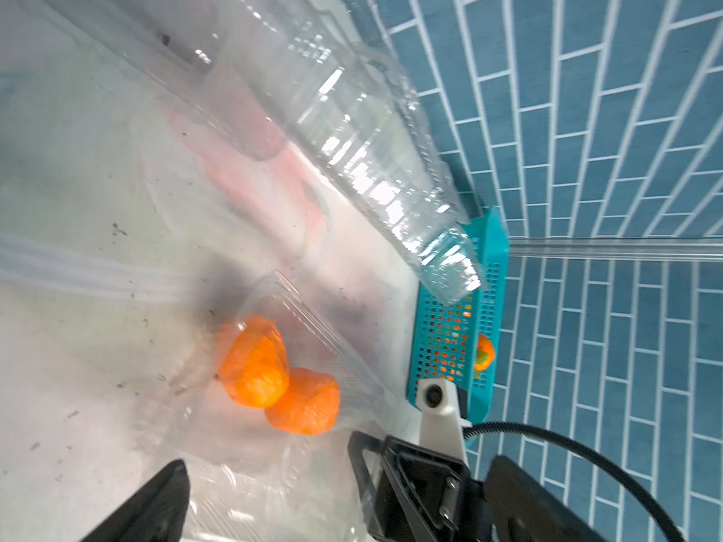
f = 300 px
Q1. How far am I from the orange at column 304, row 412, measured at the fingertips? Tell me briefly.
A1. 0.115 m in a straight line.

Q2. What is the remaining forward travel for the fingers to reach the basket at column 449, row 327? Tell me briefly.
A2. About 0.338 m along the axis.

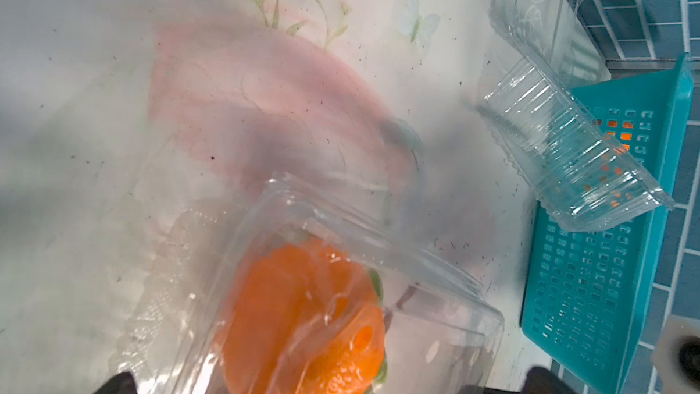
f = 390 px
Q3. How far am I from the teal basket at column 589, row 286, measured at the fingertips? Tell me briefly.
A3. 0.428 m in a straight line.

